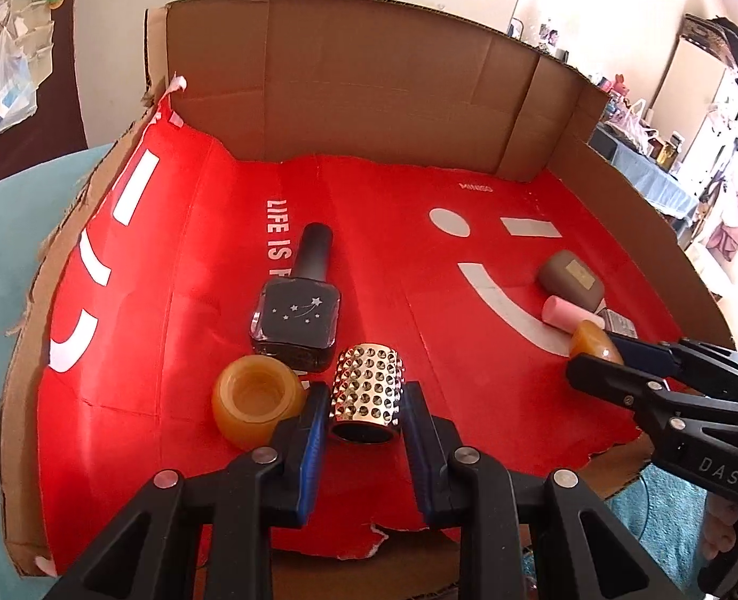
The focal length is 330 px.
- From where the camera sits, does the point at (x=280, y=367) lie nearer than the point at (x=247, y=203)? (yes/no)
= yes
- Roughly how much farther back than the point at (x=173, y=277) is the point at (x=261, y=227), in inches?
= 2.1
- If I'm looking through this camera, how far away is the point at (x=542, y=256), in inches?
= 9.1
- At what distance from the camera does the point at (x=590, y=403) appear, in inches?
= 5.8
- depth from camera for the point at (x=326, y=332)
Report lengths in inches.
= 4.9
